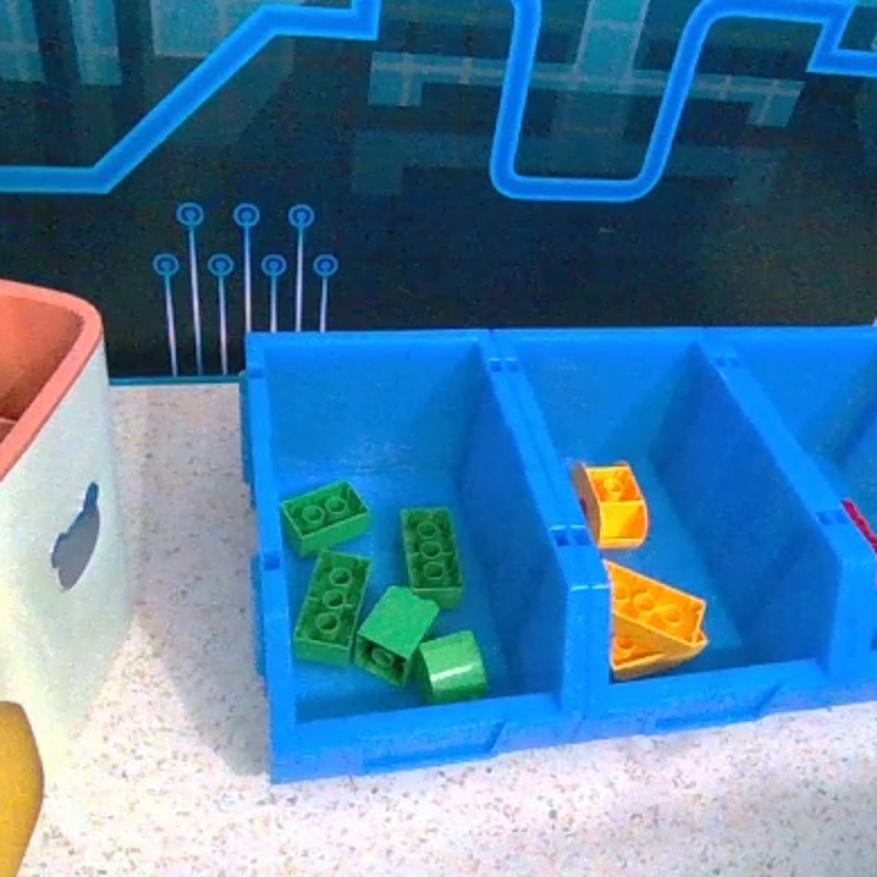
**Can you tell me whether the blue tray at [749, 431] or the small green brick at [402, 618] is smaller in real life? Answer in JSON.**
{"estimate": "small green brick"}

**If the orange block at [614, 501] stays put, which way does the blue tray at [749, 431] go to reach it, right or left? Answer in JSON.**
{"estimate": "left"}

**In relation to the blue tray at [749, 431], is the small green brick at [402, 618] right or left in the image? Answer in JSON.**
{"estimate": "left"}

**Measured from the blue tray at [749, 431], is the small green brick at [402, 618] up or down in the camera frame? Answer in JSON.**
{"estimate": "down"}

